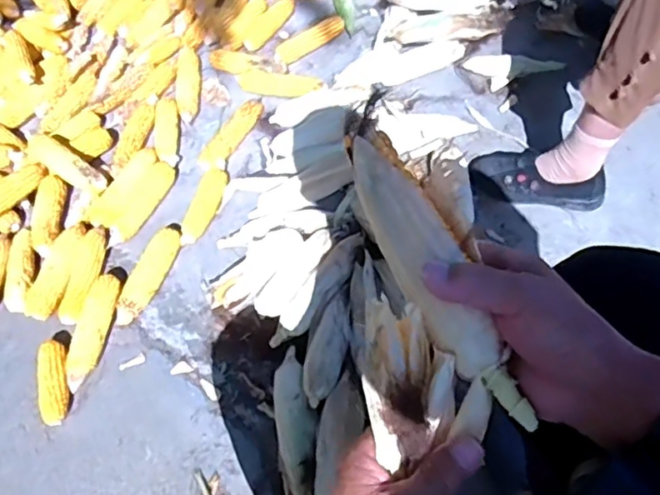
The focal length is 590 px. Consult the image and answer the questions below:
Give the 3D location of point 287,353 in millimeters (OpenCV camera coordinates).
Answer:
(-70, 175, 978)

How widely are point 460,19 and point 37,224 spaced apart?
3.223ft

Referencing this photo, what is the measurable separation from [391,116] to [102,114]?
2.152 ft

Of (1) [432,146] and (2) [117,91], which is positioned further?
(2) [117,91]

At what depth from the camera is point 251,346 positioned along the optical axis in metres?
1.016

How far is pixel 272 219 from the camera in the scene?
3.689 feet

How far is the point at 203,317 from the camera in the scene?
1.063 m

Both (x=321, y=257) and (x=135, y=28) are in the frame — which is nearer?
(x=321, y=257)

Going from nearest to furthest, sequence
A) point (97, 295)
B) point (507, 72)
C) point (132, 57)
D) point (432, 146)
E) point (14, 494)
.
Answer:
point (14, 494) → point (97, 295) → point (432, 146) → point (507, 72) → point (132, 57)

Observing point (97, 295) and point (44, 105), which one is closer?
point (97, 295)

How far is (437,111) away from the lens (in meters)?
1.311

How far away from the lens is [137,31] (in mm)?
1508

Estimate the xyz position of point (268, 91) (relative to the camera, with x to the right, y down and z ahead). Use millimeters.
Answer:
(-140, -357, 1357)

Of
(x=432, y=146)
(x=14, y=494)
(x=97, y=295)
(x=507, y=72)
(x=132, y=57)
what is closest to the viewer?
(x=14, y=494)

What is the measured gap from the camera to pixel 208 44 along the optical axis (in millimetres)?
1461

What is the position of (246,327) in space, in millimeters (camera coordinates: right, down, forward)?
(-145, 139, 1029)

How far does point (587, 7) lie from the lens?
4.814 ft

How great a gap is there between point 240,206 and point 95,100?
48.8 centimetres

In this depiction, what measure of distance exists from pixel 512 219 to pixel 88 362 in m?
0.799

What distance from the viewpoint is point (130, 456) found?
925 mm

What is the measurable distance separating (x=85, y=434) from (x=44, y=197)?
0.503 metres

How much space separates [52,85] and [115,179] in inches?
13.94

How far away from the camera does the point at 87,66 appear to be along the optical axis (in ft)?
4.731
